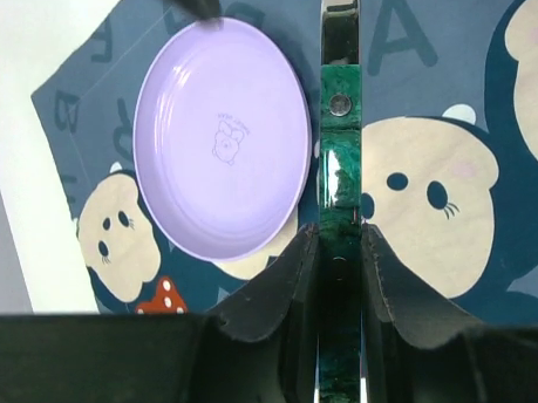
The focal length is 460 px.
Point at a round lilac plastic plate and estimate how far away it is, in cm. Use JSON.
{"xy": [220, 118], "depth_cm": 39.9}
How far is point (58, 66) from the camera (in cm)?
53.2
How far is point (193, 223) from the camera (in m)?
0.414
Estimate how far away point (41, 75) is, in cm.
55.1
